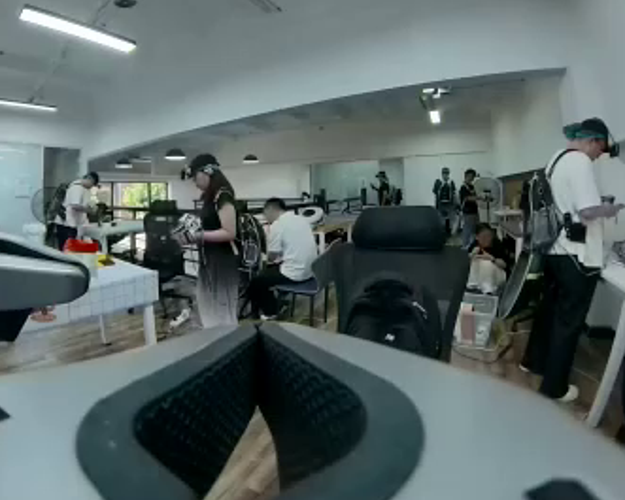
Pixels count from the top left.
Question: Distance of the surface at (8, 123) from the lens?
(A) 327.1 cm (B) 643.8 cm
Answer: A

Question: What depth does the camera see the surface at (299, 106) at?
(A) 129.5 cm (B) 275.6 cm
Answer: B

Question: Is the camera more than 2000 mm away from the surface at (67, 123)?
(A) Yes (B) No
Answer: A

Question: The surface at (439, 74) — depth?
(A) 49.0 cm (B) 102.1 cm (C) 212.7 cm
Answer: C

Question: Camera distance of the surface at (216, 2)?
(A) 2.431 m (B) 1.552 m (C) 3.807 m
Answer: A

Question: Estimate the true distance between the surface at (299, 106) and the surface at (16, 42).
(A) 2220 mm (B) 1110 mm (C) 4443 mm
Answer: C

